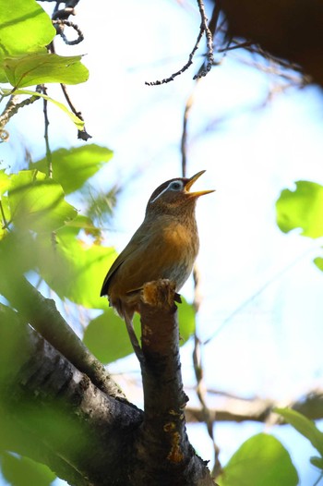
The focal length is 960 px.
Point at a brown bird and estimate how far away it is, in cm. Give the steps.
Position in the image: (156, 249)
Edge pixels: (121, 316), (202, 170)
Span in the image = sqrt((202 - 121)^2 + (316 - 170)^2) = 167 px
True span ≈ 18.3 cm
Distance from the camera = focal length * true span / span in the image = 960 * 18.3 / 167 = 105.2 cm
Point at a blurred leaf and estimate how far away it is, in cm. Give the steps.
Position in the image: (117, 335)
Edge pixels: (84, 342), (194, 318)
Span in the image = sqrt((194 - 84)^2 + (342 - 318)^2) = 113 px
True span ≈ 9.6 cm
Distance from the camera = focal length * true span / span in the image = 960 * 9.6 / 113 = 81.6 cm
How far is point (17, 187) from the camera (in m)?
0.704
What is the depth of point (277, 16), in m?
0.520
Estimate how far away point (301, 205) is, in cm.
85.1
